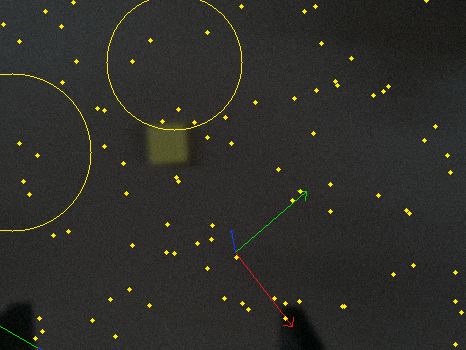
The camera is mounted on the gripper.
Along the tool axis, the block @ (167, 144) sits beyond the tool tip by 0.388 m.
